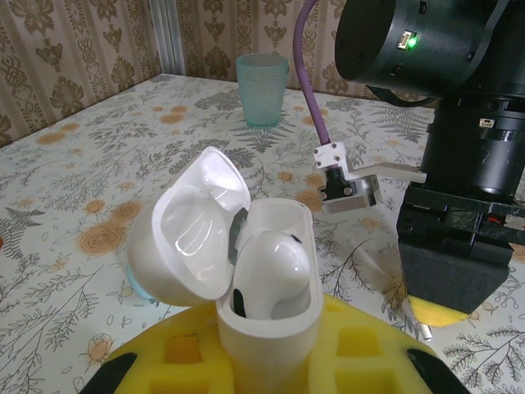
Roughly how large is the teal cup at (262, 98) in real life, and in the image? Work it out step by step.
Real size ≈ 11.2 cm
Opposite edges: (262, 53), (262, 126)
Size in pixels = 126 − 53 = 73 px
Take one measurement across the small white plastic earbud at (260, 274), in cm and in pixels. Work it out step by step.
Real size ≈ 1.6 cm
Opposite edges: (234, 272), (309, 279)
Size in pixels = √((309 − 234)² + (279 − 272)²) = 75 px
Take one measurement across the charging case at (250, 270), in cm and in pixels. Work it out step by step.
Real size ≈ 4.0 cm
Opposite edges: (163, 194), (317, 329)
Size in pixels = √((317 − 163)² + (329 − 194)²) = 205 px
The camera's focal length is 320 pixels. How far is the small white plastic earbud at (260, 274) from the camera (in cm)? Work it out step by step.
Distance = focal length × real size / size in pixels = 320 × 1.6 / 75 = 6.8 cm
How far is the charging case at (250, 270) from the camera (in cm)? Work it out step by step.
Distance = focal length × real size / size in pixels = 320 × 4.0 / 205 = 6.2 cm
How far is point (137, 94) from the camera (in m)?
0.629
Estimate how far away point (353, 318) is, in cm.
7.3
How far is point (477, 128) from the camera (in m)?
0.181
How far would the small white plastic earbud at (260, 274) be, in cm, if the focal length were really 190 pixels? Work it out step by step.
Distance = focal length × real size / size in pixels = 190 × 1.6 / 75 = 4.1 cm
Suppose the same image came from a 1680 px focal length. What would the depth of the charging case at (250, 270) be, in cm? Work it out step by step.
Distance = focal length × real size / size in pixels = 1680 × 4.0 / 205 = 32.8 cm
